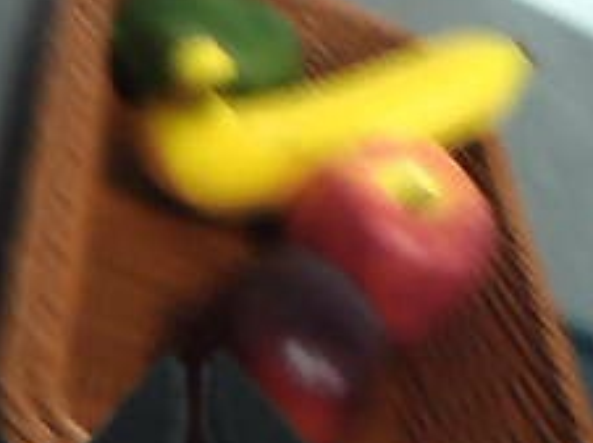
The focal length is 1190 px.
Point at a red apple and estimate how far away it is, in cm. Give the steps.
Location: (394, 211)
Endpoints: (334, 164), (473, 296)
Size in pixels = √((473 - 334)² + (296 - 164)²) = 192 px
True size ≈ 6.4 cm
Distance = focal length × true size / size in pixels = 1190 × 6.4 / 192 = 39.7 cm
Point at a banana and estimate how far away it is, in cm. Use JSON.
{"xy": [232, 158], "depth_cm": 40.2}
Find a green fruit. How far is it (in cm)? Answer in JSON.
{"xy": [255, 53], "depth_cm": 45.8}
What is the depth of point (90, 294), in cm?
38.4
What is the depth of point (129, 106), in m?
0.471
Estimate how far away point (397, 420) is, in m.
0.414
